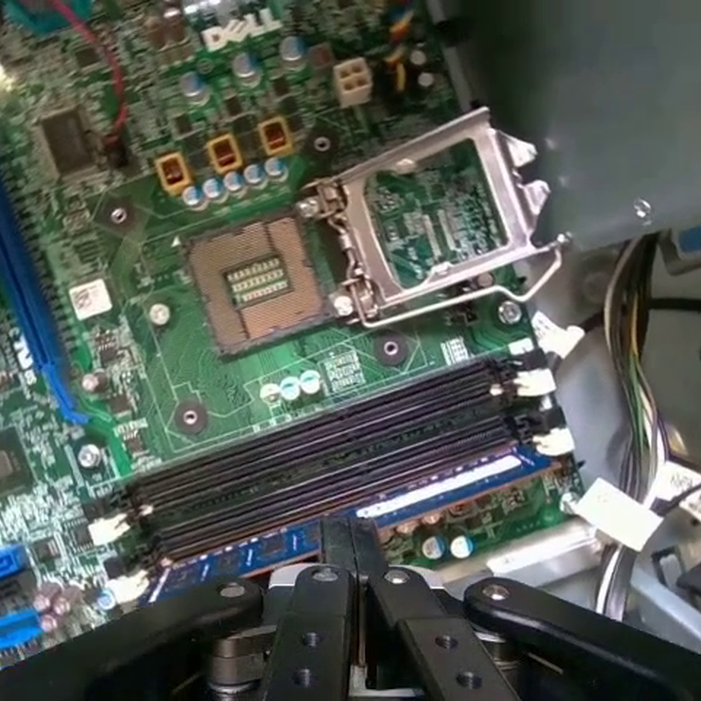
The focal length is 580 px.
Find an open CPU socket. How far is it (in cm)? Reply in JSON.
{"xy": [256, 276], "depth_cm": 20.2}
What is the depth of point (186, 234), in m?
0.20
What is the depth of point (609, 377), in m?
0.21
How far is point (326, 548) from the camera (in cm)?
14.3
